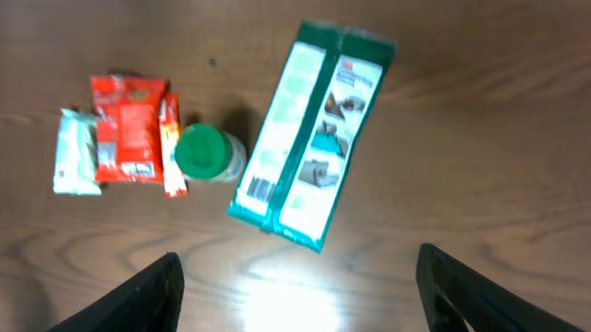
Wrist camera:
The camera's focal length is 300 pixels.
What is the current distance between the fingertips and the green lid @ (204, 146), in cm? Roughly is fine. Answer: Around 28 cm
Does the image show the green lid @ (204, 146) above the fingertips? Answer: Yes
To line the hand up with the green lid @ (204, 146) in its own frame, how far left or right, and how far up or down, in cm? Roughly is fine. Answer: Left by 10 cm, down by 5 cm
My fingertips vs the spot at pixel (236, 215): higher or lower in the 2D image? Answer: Lower
